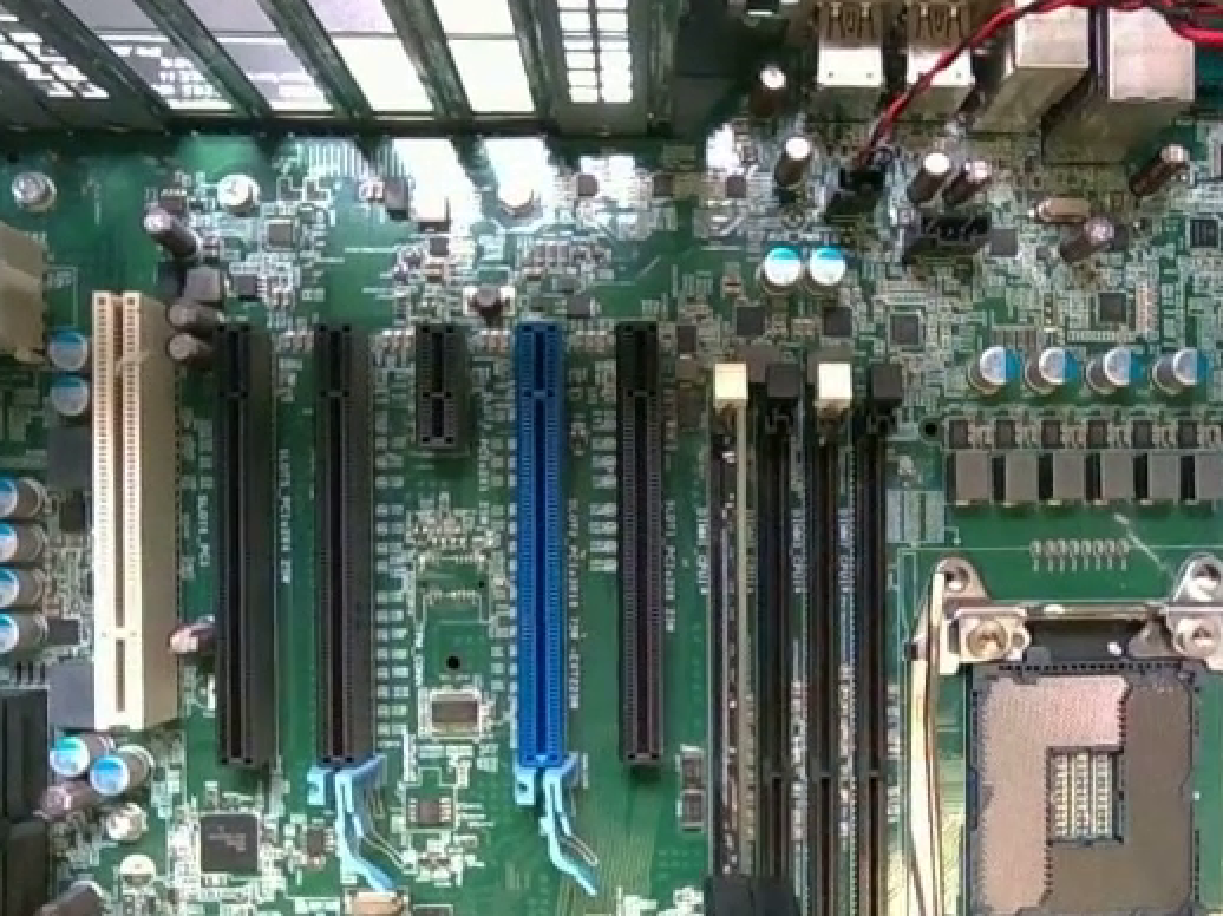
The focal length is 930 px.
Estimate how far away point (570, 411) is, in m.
0.199
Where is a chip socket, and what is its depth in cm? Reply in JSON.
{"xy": [1082, 836], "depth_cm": 20.2}
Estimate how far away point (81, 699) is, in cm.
19.0
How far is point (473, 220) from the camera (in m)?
0.199
